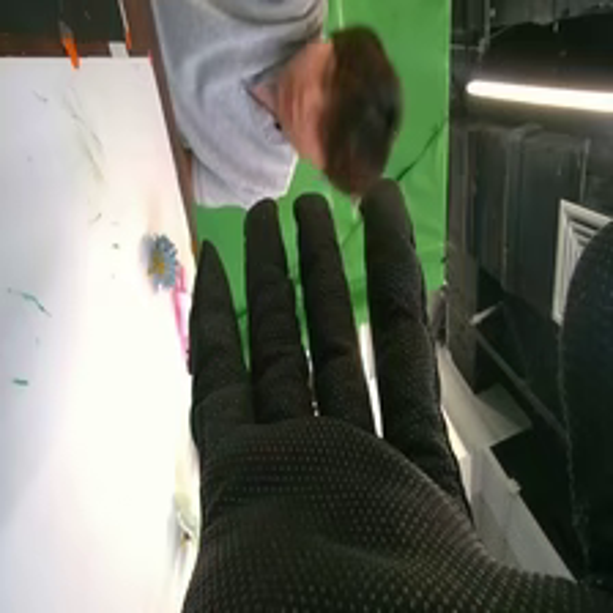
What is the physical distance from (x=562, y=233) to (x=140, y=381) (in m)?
2.036

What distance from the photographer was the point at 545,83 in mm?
1667

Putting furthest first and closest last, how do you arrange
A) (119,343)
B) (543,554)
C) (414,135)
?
(543,554) → (414,135) → (119,343)

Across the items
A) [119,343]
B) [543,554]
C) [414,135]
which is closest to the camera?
[119,343]

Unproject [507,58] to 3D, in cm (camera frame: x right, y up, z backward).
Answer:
(125.4, 87.4, -193.8)

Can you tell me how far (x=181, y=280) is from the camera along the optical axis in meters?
0.373

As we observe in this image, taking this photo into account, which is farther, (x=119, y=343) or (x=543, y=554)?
(x=543, y=554)

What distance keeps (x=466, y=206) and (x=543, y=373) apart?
81.8 centimetres

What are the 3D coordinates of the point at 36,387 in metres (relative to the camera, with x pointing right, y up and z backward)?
(-0.143, -0.024, -0.161)

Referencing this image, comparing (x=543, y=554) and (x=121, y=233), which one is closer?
(x=121, y=233)

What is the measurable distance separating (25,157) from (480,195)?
2.417 m

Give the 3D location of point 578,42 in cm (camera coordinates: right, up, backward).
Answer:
(142.4, 77.9, -162.5)

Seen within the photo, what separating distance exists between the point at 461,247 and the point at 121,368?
8.570 feet

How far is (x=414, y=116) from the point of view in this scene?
1.369 metres

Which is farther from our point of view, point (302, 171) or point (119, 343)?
point (302, 171)

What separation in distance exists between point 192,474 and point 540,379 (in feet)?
8.044

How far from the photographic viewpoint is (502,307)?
7.568 feet

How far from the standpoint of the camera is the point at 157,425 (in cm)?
28.6

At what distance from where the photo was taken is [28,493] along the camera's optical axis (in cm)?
14.8

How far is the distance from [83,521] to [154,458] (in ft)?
0.303

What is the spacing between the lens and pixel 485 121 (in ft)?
6.839

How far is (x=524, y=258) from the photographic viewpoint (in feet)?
6.199

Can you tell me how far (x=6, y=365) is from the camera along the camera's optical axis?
0.483 feet
